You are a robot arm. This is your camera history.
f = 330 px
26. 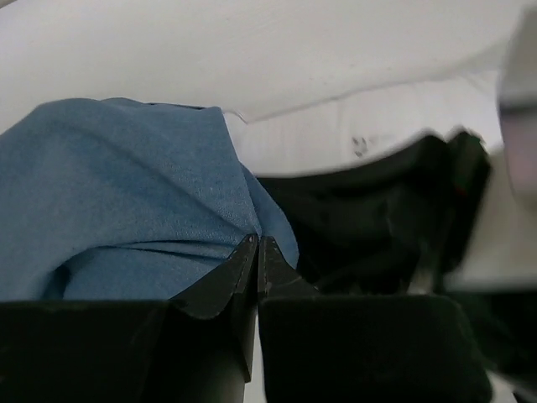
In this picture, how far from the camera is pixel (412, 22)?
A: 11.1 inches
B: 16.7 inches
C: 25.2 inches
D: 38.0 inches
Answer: B
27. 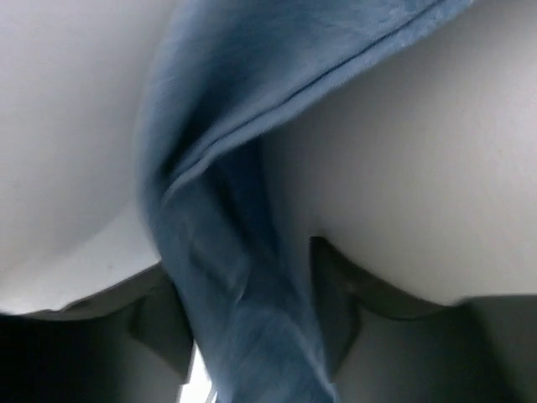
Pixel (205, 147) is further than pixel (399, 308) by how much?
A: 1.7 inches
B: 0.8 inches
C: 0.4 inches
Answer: A
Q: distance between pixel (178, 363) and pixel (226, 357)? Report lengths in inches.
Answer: 0.9 inches.
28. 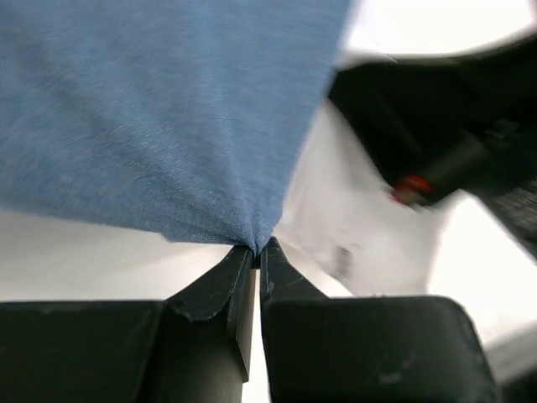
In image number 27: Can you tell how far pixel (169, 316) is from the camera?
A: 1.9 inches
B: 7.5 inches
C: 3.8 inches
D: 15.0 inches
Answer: C
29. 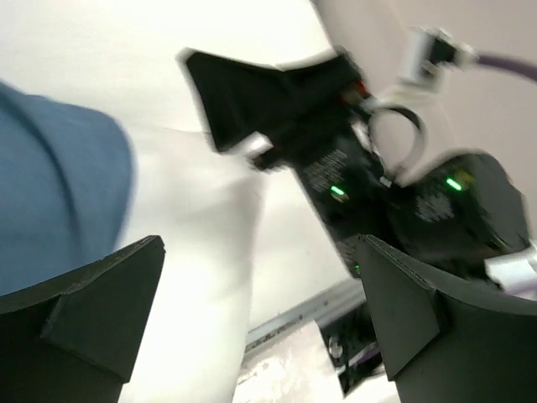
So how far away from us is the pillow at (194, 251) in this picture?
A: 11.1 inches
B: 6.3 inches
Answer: A
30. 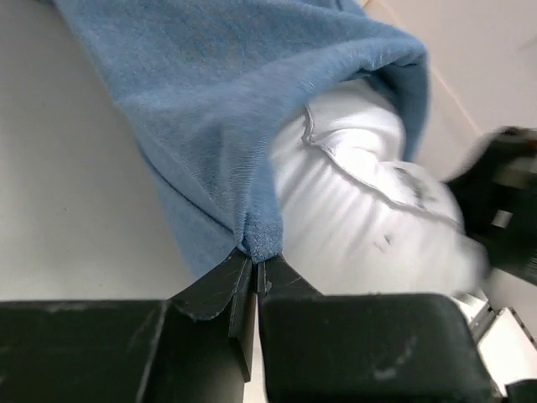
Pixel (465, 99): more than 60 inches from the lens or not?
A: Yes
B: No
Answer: B
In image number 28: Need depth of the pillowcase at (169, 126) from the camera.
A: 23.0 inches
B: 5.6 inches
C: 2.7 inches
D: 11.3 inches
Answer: B
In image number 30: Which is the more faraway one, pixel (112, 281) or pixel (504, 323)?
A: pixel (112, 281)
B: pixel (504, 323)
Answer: B
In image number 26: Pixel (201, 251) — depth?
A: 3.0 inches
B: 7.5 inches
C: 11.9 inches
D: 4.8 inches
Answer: B
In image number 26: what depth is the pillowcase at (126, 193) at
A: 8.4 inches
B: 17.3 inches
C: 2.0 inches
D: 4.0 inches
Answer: A
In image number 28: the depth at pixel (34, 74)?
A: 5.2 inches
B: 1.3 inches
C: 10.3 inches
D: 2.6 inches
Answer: A
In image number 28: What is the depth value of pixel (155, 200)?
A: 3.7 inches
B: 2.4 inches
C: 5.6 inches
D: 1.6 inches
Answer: C
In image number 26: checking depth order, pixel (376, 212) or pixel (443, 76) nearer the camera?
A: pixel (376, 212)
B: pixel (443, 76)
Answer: A
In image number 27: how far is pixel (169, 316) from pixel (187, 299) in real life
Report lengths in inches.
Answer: 0.6 inches.
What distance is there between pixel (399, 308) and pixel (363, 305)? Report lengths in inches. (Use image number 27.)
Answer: 0.3 inches.
